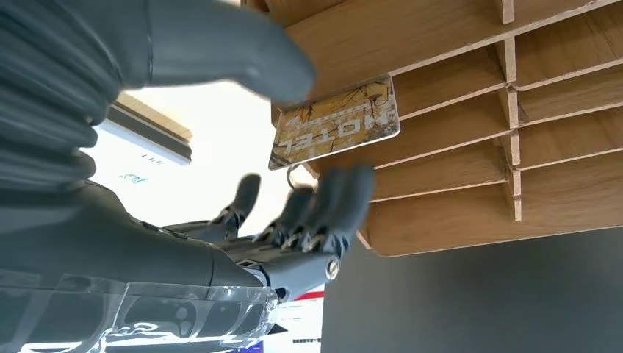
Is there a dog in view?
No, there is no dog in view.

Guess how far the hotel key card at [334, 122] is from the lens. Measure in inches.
5.1

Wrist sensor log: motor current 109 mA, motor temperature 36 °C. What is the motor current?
109 mA

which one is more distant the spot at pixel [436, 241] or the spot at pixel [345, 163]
spot at pixel [436, 241]

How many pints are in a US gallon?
There are 8 US pints in a US gallon.

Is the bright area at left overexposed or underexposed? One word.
Overexposed

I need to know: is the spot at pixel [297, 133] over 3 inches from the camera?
Yes

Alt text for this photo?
A dark robotic hand near a yellow-brown card printed HOTEL, with wooden shelving behind it.

